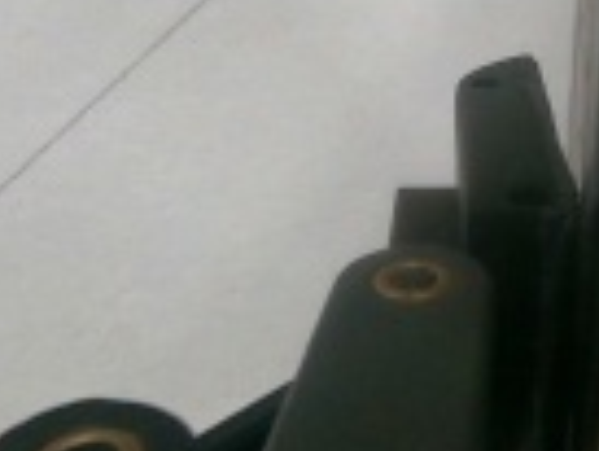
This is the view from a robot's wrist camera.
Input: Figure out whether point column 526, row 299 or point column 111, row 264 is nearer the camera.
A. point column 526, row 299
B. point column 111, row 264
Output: A.
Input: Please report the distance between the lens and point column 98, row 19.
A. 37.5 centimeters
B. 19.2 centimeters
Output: B.
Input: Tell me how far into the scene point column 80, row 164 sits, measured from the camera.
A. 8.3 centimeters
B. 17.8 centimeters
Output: B.
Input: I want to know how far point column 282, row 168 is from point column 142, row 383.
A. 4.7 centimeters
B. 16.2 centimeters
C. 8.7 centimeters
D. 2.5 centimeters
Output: A.
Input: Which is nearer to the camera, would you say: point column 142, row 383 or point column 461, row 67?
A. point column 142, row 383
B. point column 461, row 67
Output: A.
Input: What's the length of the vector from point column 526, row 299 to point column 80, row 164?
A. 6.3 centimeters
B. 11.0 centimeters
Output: B.
